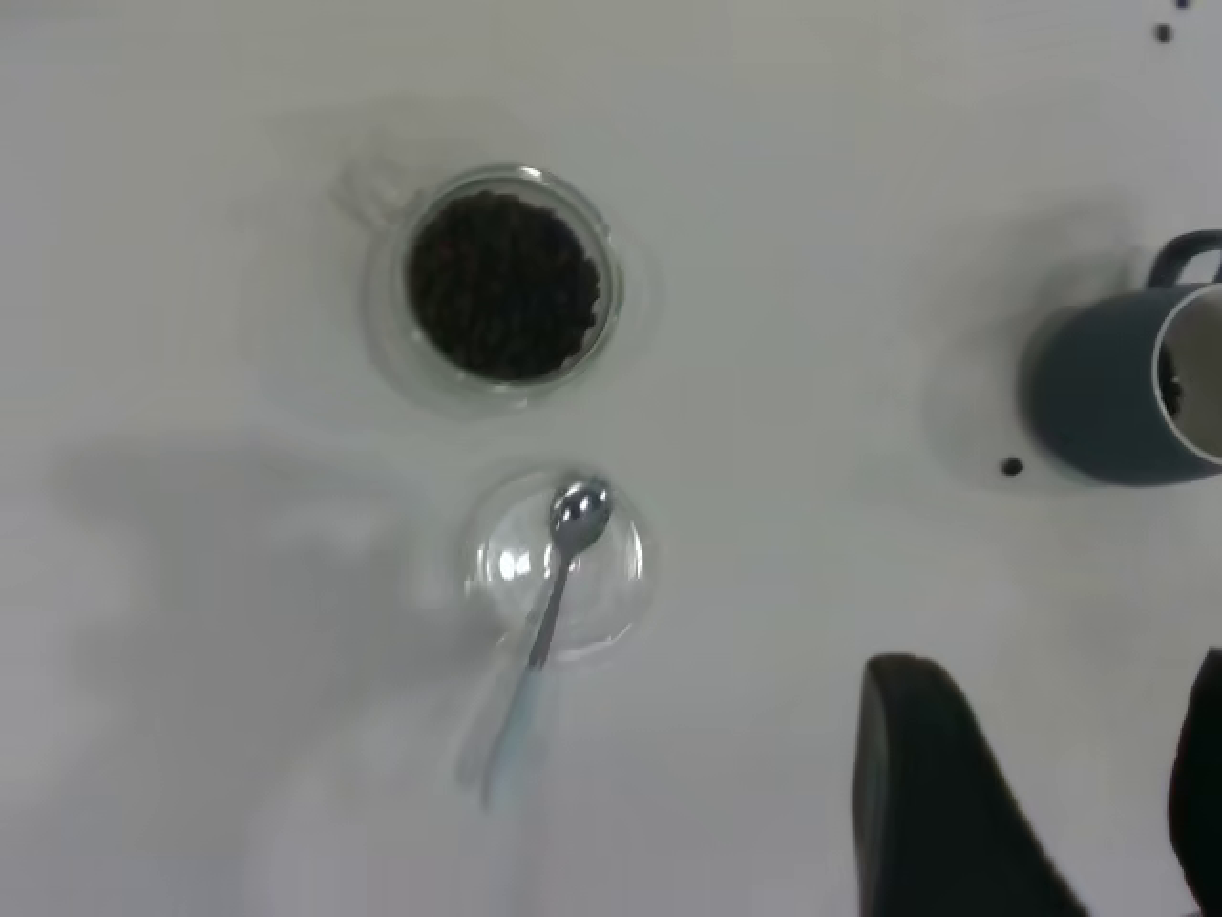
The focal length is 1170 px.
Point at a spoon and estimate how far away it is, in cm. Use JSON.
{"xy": [583, 505], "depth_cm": 53.5}
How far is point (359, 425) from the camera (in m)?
0.515
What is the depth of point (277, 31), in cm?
51.6
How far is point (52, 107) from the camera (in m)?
0.491
